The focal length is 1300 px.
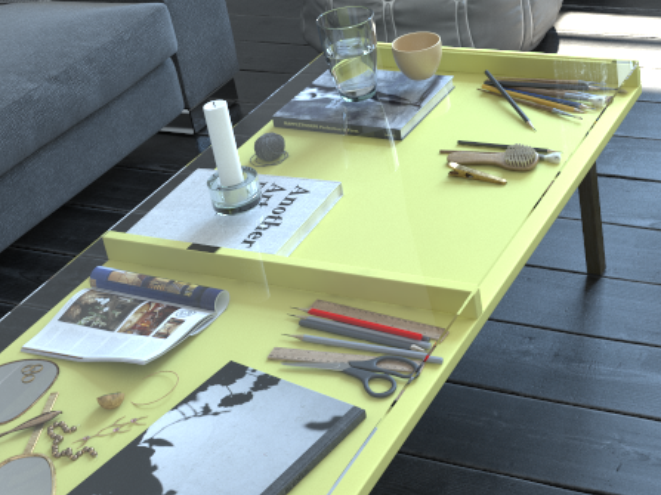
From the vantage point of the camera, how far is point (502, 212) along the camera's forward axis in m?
11.2

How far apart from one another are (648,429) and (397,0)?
4.45 ft

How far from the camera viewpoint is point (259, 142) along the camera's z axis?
12248mm

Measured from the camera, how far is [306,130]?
12.2 m

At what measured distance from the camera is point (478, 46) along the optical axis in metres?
3.05

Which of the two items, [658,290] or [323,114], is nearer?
[658,290]

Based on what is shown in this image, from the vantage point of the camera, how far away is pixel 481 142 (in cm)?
1144

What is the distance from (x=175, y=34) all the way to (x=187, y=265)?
30.1 feet

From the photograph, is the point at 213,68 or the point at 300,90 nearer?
the point at 213,68

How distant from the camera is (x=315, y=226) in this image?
467 inches

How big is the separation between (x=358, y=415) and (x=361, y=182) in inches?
82.1

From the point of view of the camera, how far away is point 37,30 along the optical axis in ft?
9.24

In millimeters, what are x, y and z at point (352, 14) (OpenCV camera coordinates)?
(36, -398, 2212)

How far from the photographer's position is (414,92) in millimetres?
11853

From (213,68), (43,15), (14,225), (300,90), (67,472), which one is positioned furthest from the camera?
(300,90)

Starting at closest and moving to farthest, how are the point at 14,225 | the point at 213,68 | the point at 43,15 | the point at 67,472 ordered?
the point at 14,225 < the point at 43,15 < the point at 213,68 < the point at 67,472

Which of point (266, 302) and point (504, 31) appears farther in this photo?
point (266, 302)

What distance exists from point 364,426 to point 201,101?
8176 millimetres

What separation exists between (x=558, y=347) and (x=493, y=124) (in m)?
9.39

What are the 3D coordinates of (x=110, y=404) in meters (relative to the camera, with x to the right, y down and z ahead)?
(-1.85, 1.31, 11.74)

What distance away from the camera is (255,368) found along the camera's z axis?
1159cm

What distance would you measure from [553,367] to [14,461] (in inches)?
397

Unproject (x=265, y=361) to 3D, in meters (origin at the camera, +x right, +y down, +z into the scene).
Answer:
(-0.54, 0.96, 11.59)
